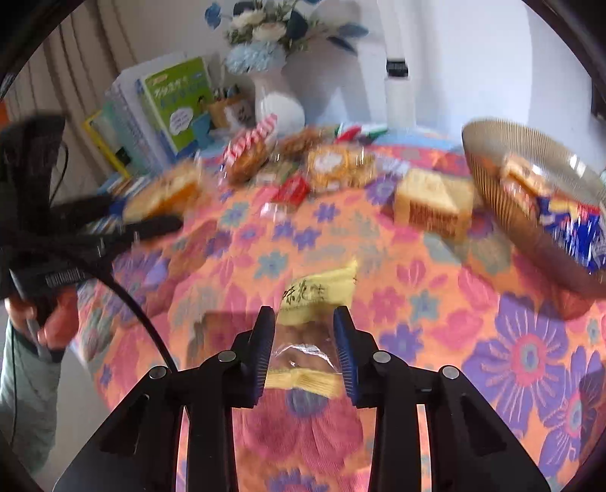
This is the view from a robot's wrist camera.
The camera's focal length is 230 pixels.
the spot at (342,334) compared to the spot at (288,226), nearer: the spot at (342,334)
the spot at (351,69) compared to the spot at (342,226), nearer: the spot at (342,226)
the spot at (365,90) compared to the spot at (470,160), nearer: the spot at (470,160)
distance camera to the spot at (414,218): 8 in
